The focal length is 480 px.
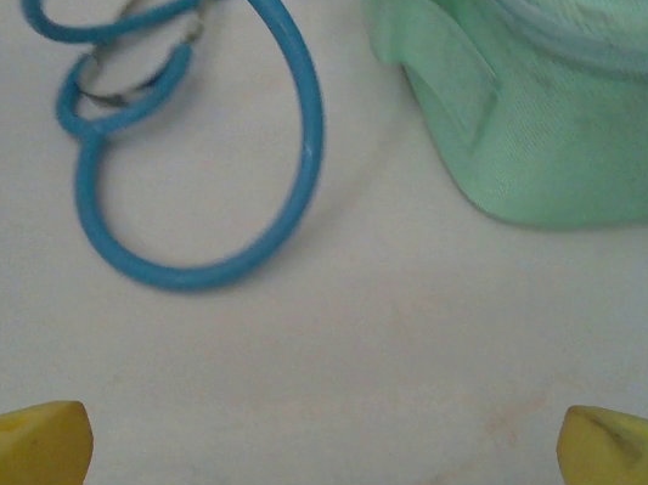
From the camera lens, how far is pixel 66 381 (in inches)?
6.51

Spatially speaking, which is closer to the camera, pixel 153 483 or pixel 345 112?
pixel 153 483

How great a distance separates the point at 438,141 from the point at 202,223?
0.351 feet

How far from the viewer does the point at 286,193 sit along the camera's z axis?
206 millimetres

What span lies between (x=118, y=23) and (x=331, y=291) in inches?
7.35

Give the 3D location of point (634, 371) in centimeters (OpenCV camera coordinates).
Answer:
(10.8, 4.5, 16.4)

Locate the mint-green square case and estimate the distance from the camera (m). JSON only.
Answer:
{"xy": [552, 101], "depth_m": 0.147}

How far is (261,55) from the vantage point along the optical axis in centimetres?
25.5

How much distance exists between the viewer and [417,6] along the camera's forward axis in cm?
18.2

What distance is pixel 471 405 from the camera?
15.9cm

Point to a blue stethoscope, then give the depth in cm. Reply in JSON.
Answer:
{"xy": [164, 84], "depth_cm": 21.8}

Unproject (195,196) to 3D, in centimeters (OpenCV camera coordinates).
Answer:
(-5.6, -2.0, 20.6)

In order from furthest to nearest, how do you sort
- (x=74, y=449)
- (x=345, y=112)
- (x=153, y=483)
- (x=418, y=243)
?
(x=345, y=112) → (x=418, y=243) → (x=153, y=483) → (x=74, y=449)

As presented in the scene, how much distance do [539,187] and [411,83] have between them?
0.283 feet

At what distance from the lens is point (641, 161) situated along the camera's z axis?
6.27 inches

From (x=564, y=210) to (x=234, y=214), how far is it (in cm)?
13.1

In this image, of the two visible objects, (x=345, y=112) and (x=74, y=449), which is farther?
(x=345, y=112)

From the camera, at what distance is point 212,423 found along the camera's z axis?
157 millimetres

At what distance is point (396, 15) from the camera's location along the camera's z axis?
0.189 m
